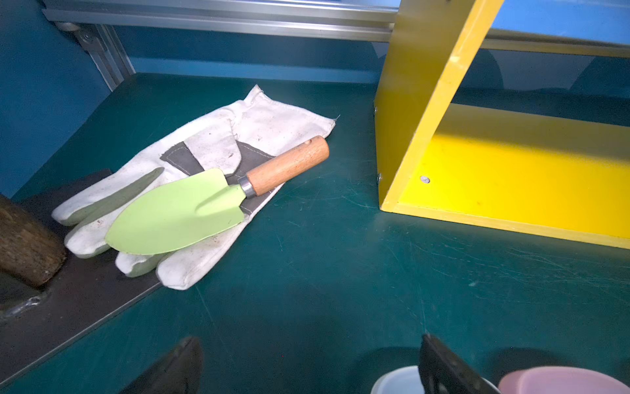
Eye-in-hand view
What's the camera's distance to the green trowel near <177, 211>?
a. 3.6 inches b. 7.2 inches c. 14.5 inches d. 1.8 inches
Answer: b. 7.2 inches
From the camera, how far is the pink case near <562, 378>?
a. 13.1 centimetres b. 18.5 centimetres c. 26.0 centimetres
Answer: a. 13.1 centimetres
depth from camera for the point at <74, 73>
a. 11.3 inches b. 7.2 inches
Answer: a. 11.3 inches
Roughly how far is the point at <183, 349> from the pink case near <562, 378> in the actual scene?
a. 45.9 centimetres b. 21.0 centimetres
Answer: b. 21.0 centimetres
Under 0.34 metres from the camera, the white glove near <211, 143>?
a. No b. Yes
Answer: b. Yes
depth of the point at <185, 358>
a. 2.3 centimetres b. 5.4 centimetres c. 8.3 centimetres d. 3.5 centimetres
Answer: c. 8.3 centimetres
